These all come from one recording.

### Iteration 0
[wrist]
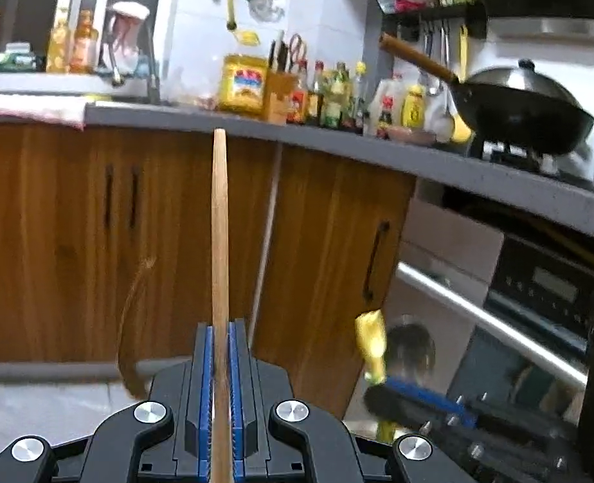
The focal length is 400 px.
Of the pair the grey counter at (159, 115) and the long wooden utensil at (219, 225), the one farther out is the grey counter.
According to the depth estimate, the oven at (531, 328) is 45 cm from the camera.

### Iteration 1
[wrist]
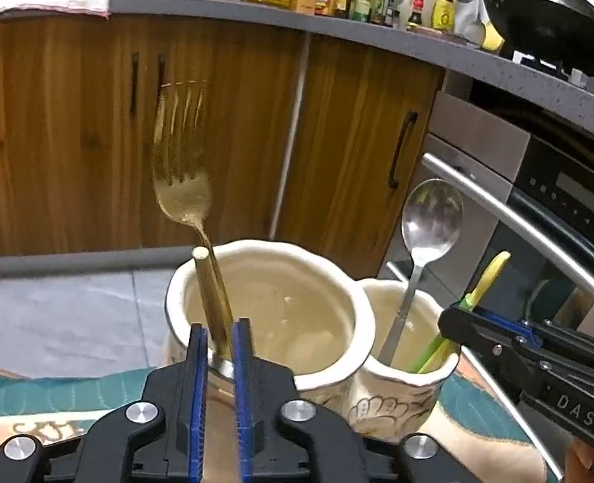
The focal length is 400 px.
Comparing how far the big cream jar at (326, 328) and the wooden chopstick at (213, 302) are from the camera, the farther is the big cream jar.
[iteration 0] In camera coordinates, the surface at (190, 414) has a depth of 8 cm.
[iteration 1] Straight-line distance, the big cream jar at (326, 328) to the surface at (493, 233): 46 cm.
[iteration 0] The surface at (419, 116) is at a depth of 127 cm.
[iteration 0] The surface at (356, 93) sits 133 cm from the camera.
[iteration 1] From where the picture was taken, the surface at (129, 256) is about 108 cm away.
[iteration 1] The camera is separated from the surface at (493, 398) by 33 cm.
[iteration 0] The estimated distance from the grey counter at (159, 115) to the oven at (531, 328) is 83 cm.
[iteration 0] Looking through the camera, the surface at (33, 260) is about 80 cm away.
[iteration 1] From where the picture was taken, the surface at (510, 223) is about 47 cm away.
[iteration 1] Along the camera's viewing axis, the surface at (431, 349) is 22 cm out.
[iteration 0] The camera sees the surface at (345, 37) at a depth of 135 cm.
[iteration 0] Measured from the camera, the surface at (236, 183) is 101 cm away.
